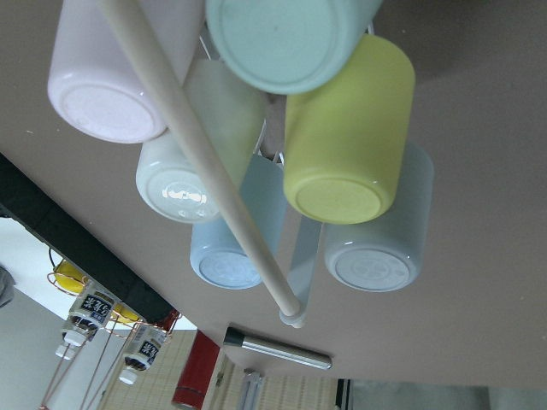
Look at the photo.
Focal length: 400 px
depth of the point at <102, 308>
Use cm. Maybe 67.4 cm.
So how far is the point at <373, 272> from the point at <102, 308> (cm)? That's roughly 57.3 cm.
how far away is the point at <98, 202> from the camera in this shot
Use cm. It's roughly 53.4 cm from the lens.
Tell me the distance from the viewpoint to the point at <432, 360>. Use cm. 66.3 cm from the camera.
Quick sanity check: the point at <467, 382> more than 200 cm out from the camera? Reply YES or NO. NO.
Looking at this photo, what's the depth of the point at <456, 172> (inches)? I'd estimate 14.5 in.
